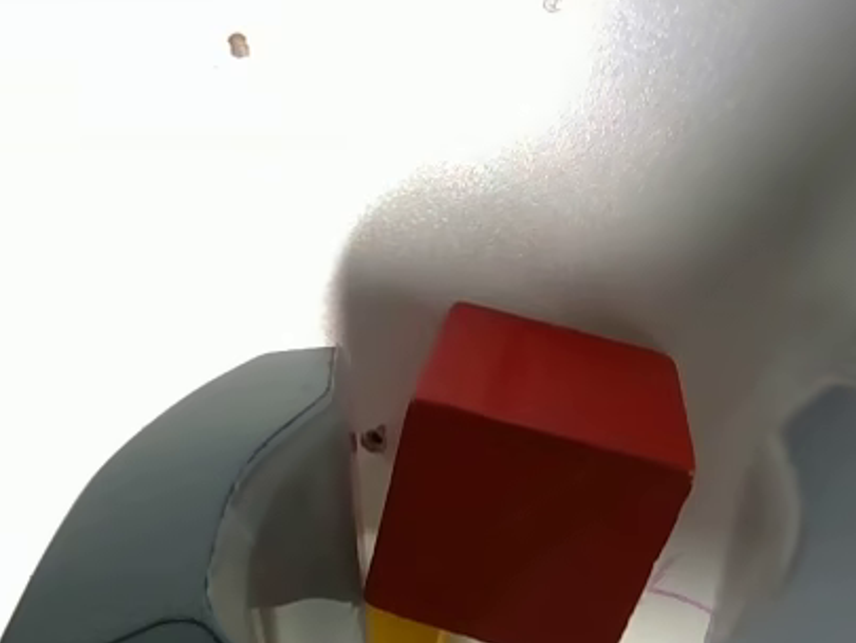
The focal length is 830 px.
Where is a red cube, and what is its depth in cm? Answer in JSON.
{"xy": [531, 483], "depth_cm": 11.2}
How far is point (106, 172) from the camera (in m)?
0.155
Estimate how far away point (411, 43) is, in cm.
13.1
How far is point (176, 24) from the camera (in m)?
0.139
